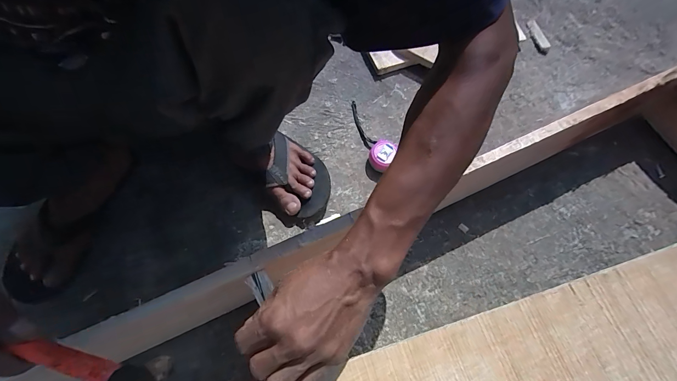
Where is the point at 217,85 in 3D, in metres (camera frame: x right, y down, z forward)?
(-0.095, -0.082, 0.256)

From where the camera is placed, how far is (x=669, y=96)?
632mm

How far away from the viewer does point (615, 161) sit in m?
0.654

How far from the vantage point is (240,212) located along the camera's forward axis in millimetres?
572

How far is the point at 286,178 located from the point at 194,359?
0.307 meters

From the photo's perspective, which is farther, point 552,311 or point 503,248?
point 503,248

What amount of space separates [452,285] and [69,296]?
59.0cm

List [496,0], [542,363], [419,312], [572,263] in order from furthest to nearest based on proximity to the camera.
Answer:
[572,263]
[419,312]
[542,363]
[496,0]

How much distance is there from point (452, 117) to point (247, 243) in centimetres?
40.3

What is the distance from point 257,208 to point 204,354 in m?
0.237

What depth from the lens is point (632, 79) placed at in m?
0.738

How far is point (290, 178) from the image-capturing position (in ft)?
1.869

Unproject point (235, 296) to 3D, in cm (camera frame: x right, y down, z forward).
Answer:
(-12.4, 12.7, 39.0)

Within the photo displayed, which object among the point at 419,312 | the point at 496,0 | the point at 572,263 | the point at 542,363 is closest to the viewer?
the point at 496,0

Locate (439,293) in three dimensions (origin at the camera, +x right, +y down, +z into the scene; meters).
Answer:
(0.166, 0.168, 0.532)

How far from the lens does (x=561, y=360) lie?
1.040 feet

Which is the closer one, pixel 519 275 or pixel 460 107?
pixel 460 107

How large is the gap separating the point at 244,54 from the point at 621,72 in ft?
3.026

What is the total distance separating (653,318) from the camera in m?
0.324

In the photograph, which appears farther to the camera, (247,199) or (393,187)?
(247,199)

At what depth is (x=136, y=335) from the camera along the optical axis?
14.03 inches

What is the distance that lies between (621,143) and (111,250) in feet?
3.214

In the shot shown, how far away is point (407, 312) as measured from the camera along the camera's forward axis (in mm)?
517
